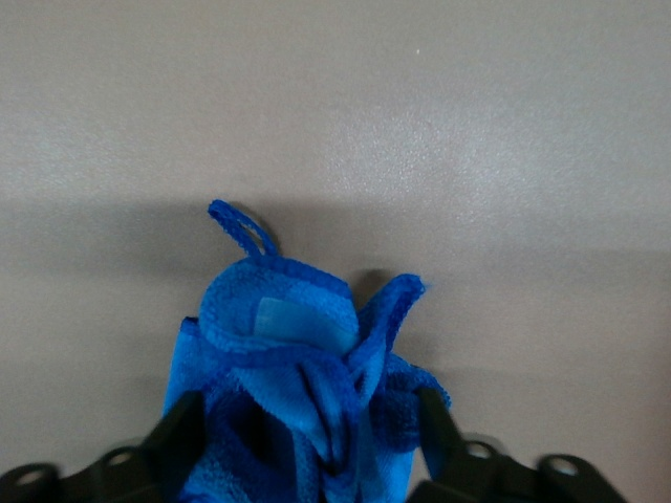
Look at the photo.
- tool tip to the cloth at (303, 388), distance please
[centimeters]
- That's about 5.2 centimeters.
